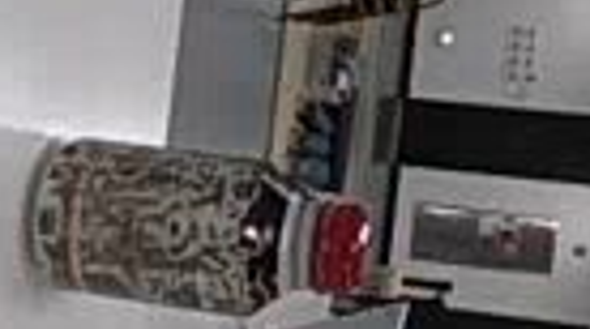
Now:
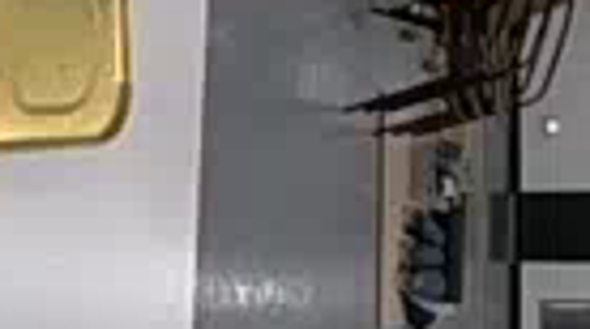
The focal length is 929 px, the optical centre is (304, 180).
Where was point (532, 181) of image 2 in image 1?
[421, 88]
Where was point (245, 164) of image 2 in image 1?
hidden
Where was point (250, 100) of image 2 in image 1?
out of view
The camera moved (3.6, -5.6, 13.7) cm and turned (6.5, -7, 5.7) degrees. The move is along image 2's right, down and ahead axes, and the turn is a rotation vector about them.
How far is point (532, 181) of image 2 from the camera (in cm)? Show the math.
In image 1: (421, 88)
Lens distortion: small
Corrected for the turn = (421, 88) rotated by (-6.5, 7, -5.7) degrees = (533, 176)
Parallax in y = 176 - 181 = -5 px, too small to triangulate
Estimated depth ≈ 854.5 cm
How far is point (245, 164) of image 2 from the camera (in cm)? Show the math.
In image 1: hidden, so can't triangulate
Estimated depth ≈ 308.0 cm
